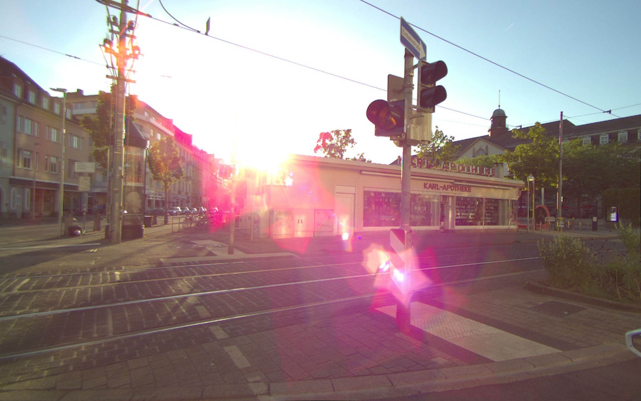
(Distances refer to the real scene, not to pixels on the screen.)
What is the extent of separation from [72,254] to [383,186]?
15.3 metres

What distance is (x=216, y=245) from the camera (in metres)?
11.3

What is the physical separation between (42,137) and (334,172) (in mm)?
36323

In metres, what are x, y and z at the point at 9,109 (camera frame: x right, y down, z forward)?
(-30.04, -8.58, 31.49)

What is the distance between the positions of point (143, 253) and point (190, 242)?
2.58 m

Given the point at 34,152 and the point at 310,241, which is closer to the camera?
the point at 310,241

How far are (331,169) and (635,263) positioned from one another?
1306 cm

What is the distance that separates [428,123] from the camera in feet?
13.8

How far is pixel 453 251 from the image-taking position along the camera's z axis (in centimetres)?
1217

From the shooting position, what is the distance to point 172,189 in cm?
7799

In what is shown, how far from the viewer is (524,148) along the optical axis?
31.0 meters

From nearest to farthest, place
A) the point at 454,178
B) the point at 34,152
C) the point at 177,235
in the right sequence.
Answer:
the point at 177,235 < the point at 454,178 < the point at 34,152

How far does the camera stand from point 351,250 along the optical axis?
11.7 metres

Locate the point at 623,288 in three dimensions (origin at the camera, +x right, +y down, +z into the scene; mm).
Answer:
(5143, 1407, 5622)

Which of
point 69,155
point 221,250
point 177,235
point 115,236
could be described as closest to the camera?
point 221,250

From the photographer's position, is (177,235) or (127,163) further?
(177,235)

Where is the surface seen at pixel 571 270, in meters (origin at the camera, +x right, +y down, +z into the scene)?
(4.57, 1.20, 6.04)

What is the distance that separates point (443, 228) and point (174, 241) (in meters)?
17.9

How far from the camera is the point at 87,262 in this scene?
26.1 feet

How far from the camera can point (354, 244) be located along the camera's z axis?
41.3 feet

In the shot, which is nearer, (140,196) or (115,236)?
(115,236)

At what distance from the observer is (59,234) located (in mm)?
16108

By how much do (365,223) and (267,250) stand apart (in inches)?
398
